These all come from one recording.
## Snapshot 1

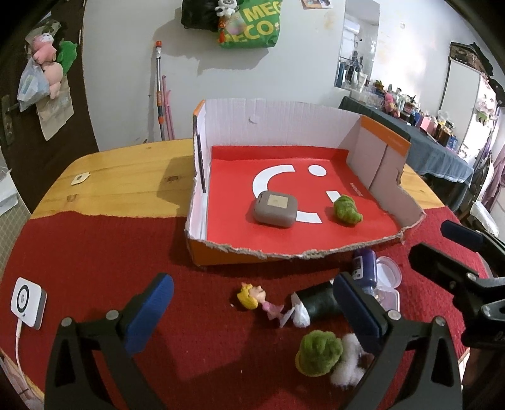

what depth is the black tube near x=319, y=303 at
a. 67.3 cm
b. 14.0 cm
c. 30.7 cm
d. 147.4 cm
b
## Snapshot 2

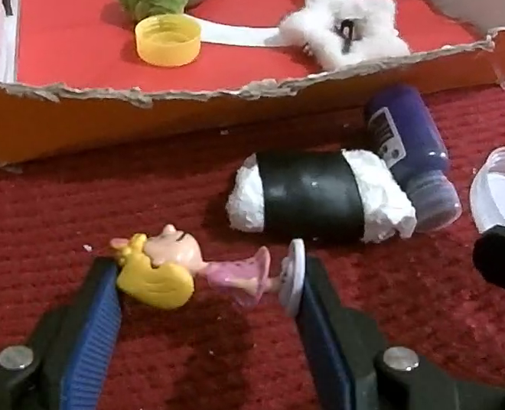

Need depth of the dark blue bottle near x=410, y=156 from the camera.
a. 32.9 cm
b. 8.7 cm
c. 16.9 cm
c
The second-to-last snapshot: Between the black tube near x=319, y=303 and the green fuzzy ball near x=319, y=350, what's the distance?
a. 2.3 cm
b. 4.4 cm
b
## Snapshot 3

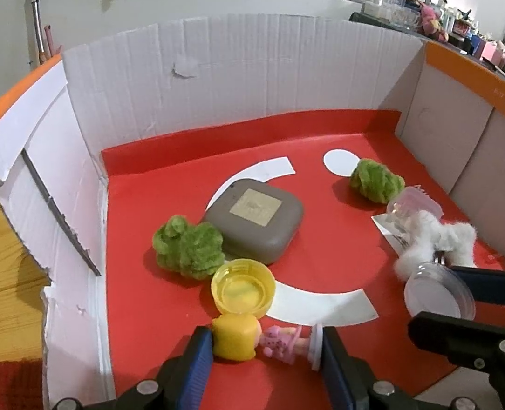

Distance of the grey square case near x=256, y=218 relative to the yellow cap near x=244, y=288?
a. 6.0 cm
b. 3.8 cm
b
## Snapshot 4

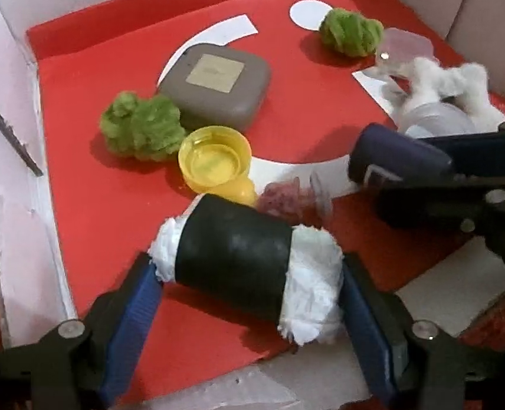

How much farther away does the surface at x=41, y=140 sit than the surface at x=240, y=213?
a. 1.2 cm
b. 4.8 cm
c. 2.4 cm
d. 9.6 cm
b
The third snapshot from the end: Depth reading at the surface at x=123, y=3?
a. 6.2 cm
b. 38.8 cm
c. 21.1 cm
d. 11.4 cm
c
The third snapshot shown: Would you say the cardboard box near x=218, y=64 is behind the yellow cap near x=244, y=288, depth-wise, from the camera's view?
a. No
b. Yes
b
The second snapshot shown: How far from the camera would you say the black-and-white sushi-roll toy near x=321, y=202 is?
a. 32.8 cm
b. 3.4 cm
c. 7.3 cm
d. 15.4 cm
d
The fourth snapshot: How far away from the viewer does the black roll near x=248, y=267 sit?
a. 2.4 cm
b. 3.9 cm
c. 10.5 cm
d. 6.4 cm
c
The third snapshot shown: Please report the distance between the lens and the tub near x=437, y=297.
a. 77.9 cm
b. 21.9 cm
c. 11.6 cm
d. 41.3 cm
c
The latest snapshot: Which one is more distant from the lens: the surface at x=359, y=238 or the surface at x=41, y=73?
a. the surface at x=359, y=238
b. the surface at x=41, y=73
b
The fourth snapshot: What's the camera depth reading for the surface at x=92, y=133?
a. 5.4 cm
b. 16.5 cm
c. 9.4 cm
b
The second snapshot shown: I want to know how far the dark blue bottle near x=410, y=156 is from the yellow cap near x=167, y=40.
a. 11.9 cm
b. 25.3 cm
a
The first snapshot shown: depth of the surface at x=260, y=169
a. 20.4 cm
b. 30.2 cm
b
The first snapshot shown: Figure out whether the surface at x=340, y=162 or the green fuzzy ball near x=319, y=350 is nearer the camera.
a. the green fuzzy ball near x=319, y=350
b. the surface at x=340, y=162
a
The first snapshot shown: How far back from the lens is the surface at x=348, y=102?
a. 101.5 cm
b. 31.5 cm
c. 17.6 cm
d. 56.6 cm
a
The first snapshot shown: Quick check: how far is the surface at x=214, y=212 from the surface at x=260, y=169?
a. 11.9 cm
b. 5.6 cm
a
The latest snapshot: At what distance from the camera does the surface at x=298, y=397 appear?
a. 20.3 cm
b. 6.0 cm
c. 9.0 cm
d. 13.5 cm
c
